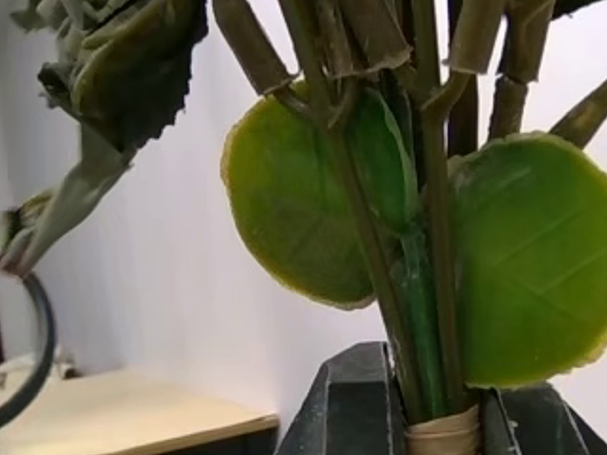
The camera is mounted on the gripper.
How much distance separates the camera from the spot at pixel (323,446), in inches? approx. 2.8 in
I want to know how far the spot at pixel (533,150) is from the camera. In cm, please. approx. 7.8 cm
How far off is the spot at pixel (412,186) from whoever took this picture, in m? approx. 0.079 m
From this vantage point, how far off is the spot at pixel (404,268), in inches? approx. 3.1 in
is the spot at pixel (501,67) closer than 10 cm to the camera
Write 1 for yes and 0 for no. 1
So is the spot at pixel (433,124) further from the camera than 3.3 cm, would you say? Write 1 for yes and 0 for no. 1
